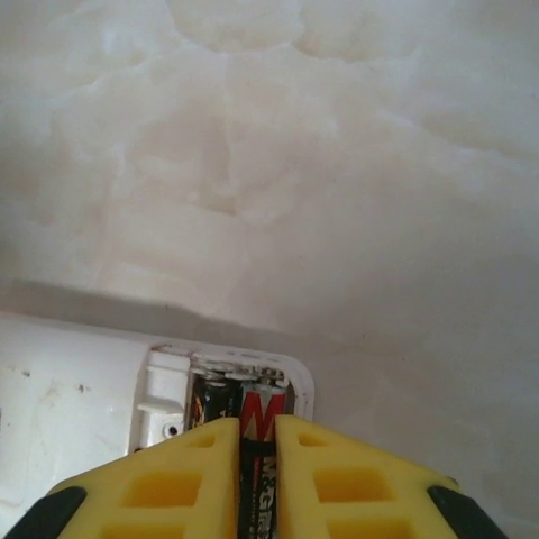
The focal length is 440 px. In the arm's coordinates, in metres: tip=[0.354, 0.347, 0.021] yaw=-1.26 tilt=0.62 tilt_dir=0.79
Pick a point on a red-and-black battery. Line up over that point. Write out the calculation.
Red-and-black battery: pixel (257, 421)
Going straight down, the gripper lands at: (258, 441)
Error right in the image ≈ 0.000 m
Error up in the image ≈ 0.003 m
Image right, in the arm's axes = (cos(yaw), sin(yaw)) = (cos(-1.26), sin(-1.26)) = (0.306, -0.952)
Image up, in the arm's axes = (-sin(yaw), cos(yaw)) = (0.952, 0.306)
Move = error right × image right + error up × image up = 0.000 × (0.306, -0.952) + 0.003 × (0.952, 0.306) = (0.003, 0.001) m
Target = tip + move = (0.354, 0.347) + (0.003, 0.001) = (0.357, 0.348) m
Length of the move = √(0.003² + 0.001²) = 0.003 m
Already lined up (within 0.02 m)? 0.003 < 0.02, so yes
